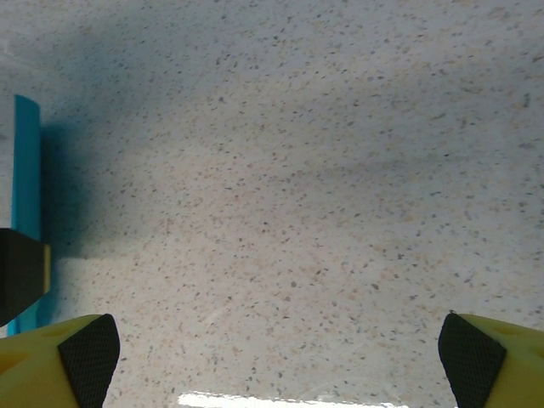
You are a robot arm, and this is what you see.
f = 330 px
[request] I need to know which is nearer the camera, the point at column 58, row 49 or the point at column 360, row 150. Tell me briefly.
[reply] Should be the point at column 360, row 150.
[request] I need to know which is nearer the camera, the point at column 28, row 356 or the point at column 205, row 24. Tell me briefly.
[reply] Should be the point at column 28, row 356.
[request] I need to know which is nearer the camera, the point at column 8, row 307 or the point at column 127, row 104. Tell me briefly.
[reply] Should be the point at column 8, row 307.
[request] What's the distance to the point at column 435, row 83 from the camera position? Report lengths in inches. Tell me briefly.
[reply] 7.8 inches from the camera.
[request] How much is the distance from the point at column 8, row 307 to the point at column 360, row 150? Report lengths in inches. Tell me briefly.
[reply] I'd say 9.3 inches.
